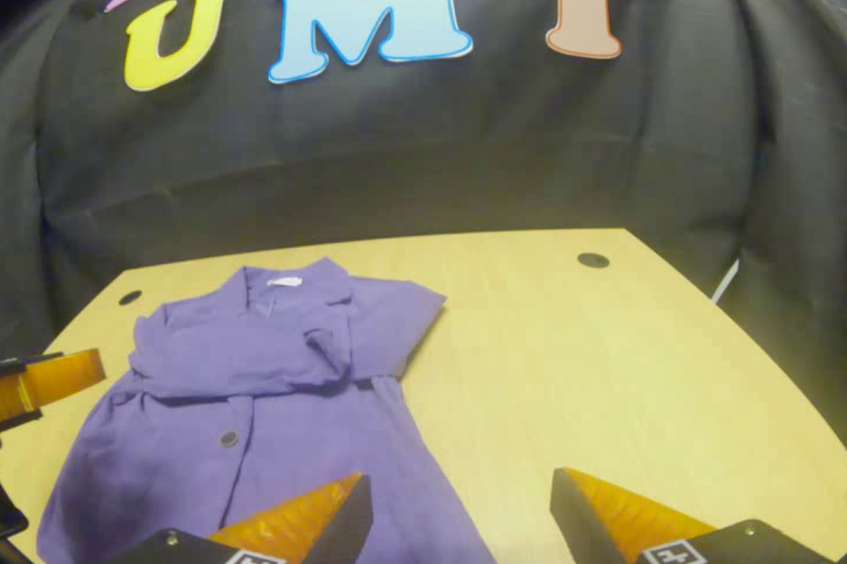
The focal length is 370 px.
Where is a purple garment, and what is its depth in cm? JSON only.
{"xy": [268, 359], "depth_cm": 31.3}
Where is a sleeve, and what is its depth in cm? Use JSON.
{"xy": [397, 307], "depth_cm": 38.2}
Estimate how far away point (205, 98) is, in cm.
47.5
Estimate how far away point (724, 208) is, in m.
0.560
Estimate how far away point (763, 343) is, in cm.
51.4
